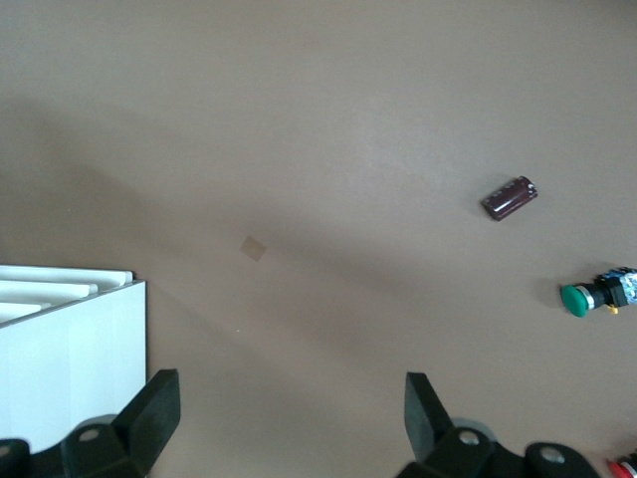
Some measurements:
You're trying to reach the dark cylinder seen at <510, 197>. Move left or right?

Going by the photo, right.

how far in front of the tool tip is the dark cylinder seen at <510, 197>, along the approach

About 27.8 cm along the axis.

